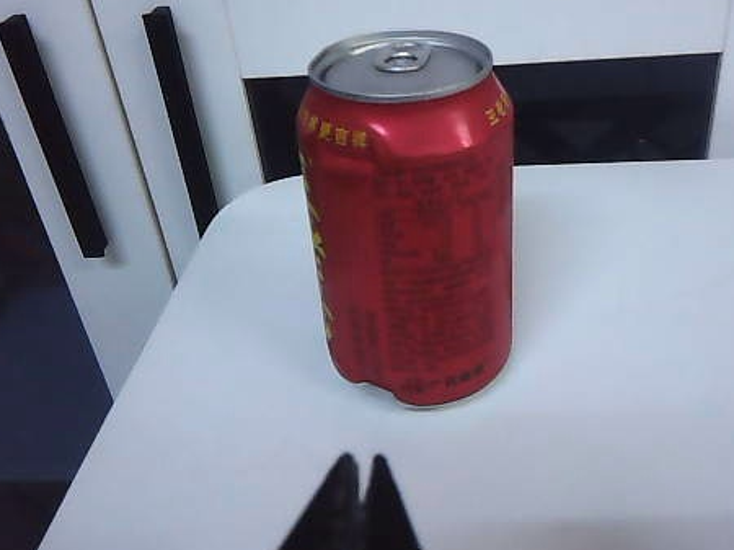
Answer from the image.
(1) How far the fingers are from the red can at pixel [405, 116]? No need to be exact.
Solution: 11 cm.
